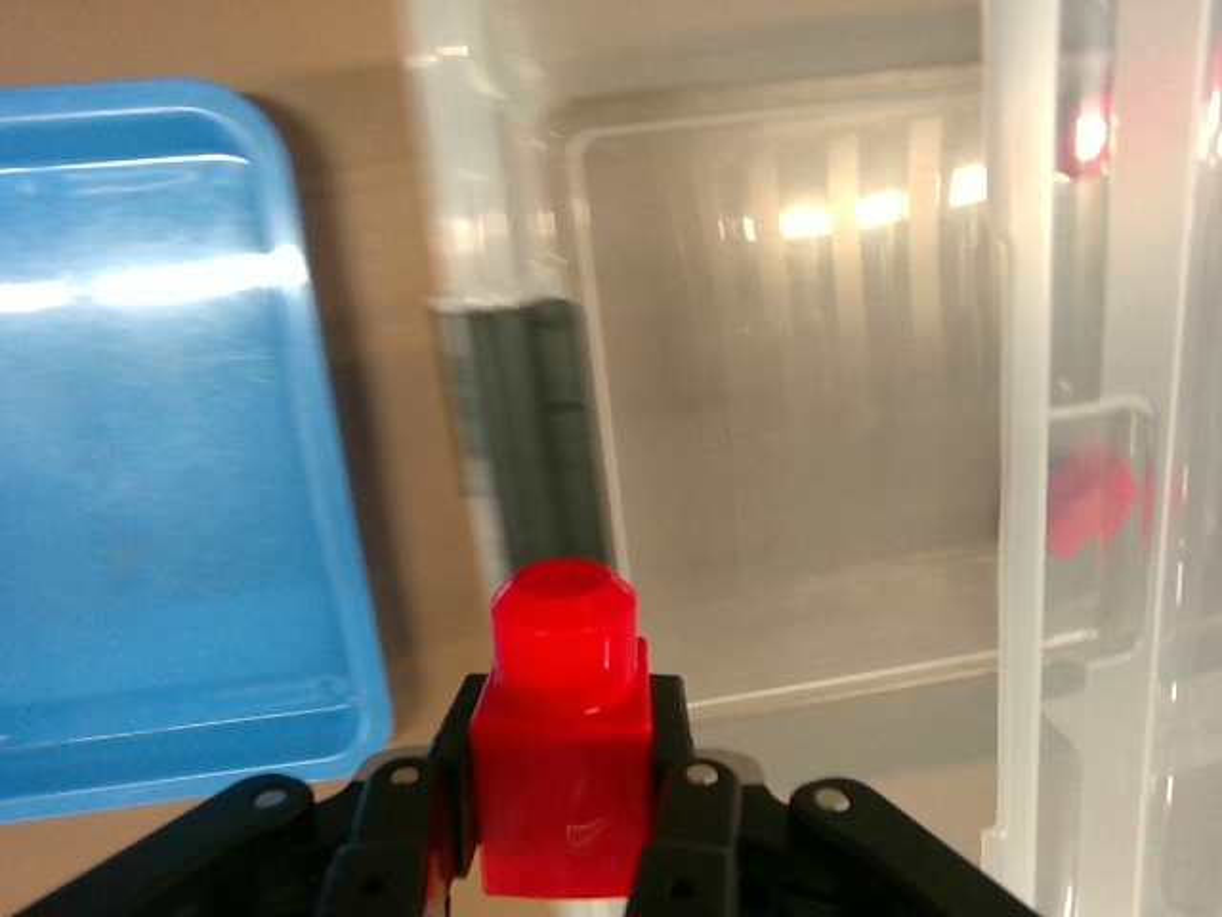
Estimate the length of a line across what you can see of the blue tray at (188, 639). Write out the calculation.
Physical size ≈ 33.6 cm
Edges: (152, 83), (197, 792)
Size in pixels = sqrt((197 - 152)^2 + (792 - 83)^2) = 710 px
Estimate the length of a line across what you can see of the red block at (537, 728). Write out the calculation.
Physical size ≈ 3.2 cm
Edges: (470, 728), (652, 728)
Size in pixels = 652 - 470 = 182 px
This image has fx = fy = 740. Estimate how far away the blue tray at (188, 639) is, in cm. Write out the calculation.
Depth = focal length * physical size / size in pixels = 740 * 33.6 / 710 = 35.0 cm
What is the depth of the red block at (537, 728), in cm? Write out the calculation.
Depth = focal length * physical size / size in pixels = 740 * 3.2 / 182 = 13.0 cm
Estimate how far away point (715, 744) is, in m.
0.437
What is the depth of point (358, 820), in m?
0.105
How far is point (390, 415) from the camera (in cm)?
36.6
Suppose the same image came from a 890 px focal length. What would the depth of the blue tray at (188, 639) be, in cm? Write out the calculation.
Depth = focal length * physical size / size in pixels = 890 * 33.6 / 710 = 42.1 cm
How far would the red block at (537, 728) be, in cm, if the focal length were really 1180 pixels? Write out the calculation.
Depth = focal length * physical size / size in pixels = 1180 * 3.2 / 182 = 20.7 cm
